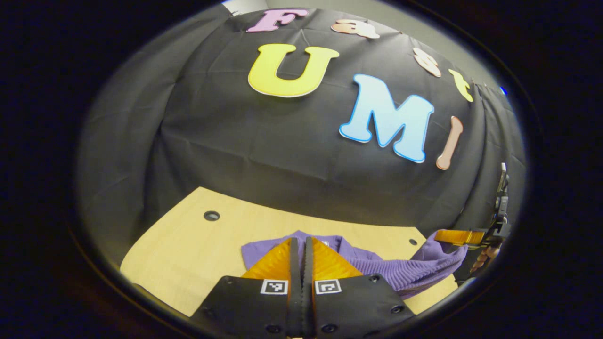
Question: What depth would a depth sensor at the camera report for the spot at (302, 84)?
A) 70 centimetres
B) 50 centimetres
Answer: B) 50 centimetres

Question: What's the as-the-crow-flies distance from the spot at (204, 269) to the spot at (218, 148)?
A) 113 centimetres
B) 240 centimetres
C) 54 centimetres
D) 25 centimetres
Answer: C) 54 centimetres

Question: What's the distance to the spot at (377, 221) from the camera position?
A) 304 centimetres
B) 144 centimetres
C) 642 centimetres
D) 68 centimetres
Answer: D) 68 centimetres

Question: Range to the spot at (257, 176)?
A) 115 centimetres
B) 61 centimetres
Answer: B) 61 centimetres

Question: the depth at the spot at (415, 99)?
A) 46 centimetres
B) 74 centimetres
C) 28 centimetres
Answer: A) 46 centimetres

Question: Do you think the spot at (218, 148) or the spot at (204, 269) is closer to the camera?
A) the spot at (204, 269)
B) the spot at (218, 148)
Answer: A) the spot at (204, 269)

